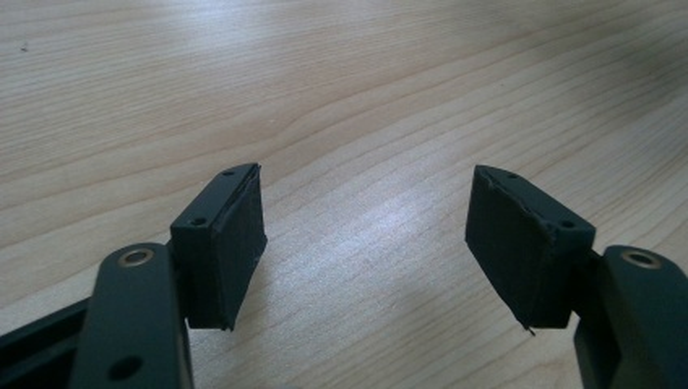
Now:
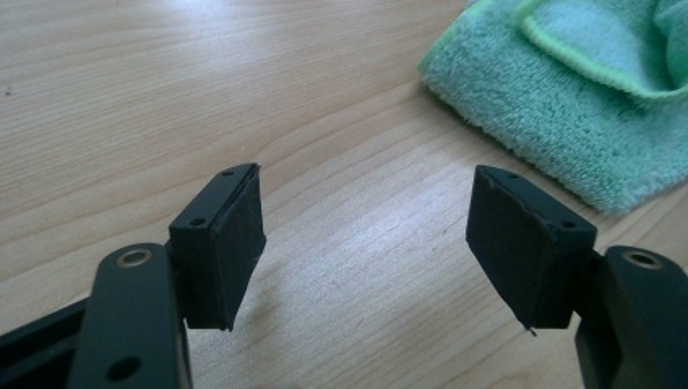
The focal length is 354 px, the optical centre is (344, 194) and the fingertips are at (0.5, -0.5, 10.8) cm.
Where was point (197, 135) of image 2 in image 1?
[223, 105]
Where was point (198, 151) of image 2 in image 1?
[225, 121]
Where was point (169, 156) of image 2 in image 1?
[195, 124]
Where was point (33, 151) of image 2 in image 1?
[52, 110]
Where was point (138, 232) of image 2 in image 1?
[164, 199]
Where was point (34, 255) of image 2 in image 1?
[55, 216]
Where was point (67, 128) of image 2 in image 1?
[88, 89]
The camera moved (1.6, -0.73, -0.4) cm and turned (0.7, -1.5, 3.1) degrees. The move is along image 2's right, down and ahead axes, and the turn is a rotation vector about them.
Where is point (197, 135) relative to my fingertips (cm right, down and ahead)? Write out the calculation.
Match in image 1: (223, 105)
Lens distortion: small
Without the rotation = (223, 105) rotated by (-0.7, 1.5, -3.1) degrees = (229, 117)
Disparity in x = 229 − 197 = 32 px
Pixels from centre = 229 − 344 = -115 px
Depth = (focal length × move right − pixels from centre × move ahead) ÷ disparity = (354 × 1.6 − (-115) × (-0.4)) ÷ 32 = (566.4 − 46) ÷ 32 = 520.4 ÷ 32 = 16.3 cm
Right of the camera = (x − centre x) × depth ÷ focal length = (197 − 344) × 16.3 ÷ 354 = -6.8 cm
Down from the camera = (y − centre y) × depth ÷ focal length = (135 − 194) × 16.3 ÷ 354 = -2.7 cm
From the fingertips = (right, down, depth) − fingertips = (-6.8, -2.7, 16.3) − (0.5, -0.5, 10.8) = (-7.3, -2.2, 5.5) cm
Would the fingertips close on that exact spot? no
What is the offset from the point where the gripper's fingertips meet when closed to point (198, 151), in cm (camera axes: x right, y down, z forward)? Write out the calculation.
Match in image 1: (225, 121)
Lens distortion: small
Without the rotation = (225, 121) rotated by (-0.7, 1.5, -3.1) degrees = (232, 132)
Disparity in x = 232 − 198 = 34 px
Pixels from centre = 232 − 344 = -112 px
Depth = (focal length × move right − pixels from centre × move ahead) ÷ disparity = (354 × 1.6 − (-112) × (-0.4)) ÷ 34 = (566.4 − 44.8) ÷ 34 = 521.6 ÷ 34 = 15.3 cm
Right of the camera = (x − centre x) × depth ÷ focal length = (198 − 344) × 15.3 ÷ 354 = -6.3 cm
Down from the camera = (y − centre y) × depth ÷ focal length = (151 − 194) × 15.3 ÷ 354 = -1.9 cm
From the fingertips = (right, down, depth) − fingertips = (-6.3, -1.9, 15.3) − (0.5, -0.5, 10.8) = (-6.8, -1.4, 4.5) cm
Would the fingertips close on that exact spot? no
